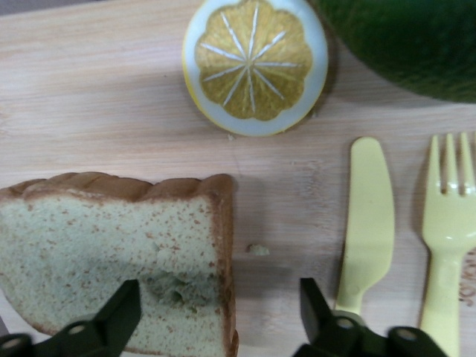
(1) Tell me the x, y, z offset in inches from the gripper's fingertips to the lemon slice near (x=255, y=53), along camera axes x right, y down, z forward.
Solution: 0.7, -4.3, -2.0
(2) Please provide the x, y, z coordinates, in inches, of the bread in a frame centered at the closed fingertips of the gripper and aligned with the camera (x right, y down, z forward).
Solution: -2.8, -1.2, -0.6
